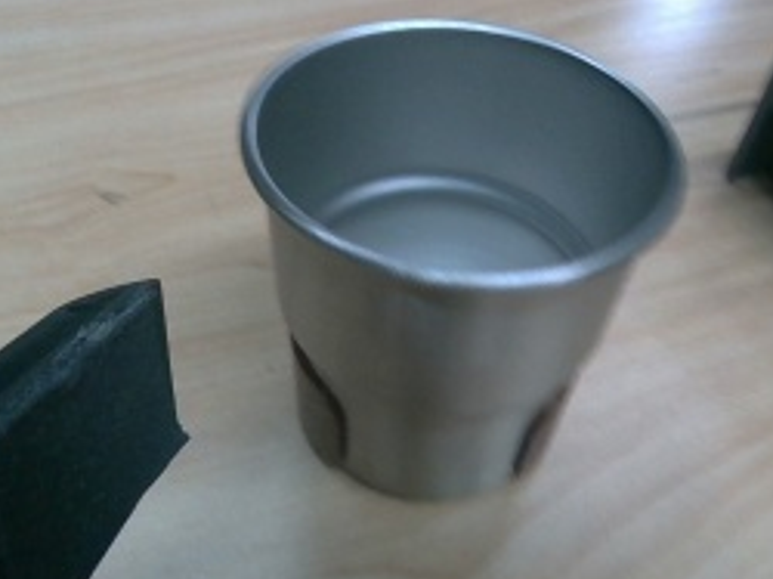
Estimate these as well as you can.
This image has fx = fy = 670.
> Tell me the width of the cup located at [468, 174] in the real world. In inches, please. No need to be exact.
Best guess: 3 inches.
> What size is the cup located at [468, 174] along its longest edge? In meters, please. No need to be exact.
About 0.10 meters.
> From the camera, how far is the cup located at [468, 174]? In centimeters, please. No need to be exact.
That's 17 centimeters.
